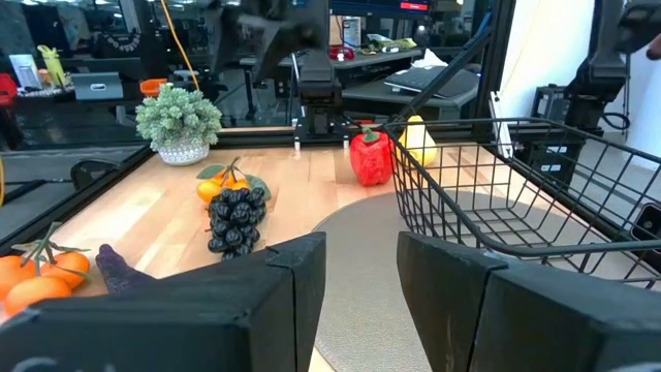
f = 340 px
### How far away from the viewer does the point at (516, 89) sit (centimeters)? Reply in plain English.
75.0 cm from the camera.

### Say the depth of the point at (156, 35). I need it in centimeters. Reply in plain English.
The depth is 201.8 cm.

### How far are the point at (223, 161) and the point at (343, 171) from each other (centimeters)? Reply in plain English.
roughly 24.5 cm

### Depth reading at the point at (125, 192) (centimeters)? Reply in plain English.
54.2 cm or so.

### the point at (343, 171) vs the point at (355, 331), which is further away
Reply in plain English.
The point at (343, 171) is further away.

